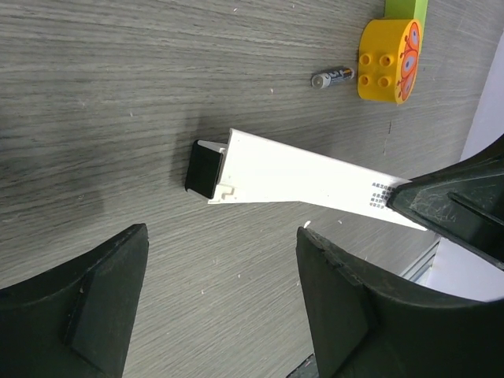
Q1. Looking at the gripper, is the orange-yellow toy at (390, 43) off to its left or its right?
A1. Right.

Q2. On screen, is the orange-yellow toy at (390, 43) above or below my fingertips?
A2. Above.

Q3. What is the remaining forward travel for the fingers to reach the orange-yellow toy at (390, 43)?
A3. 0.161 meters.

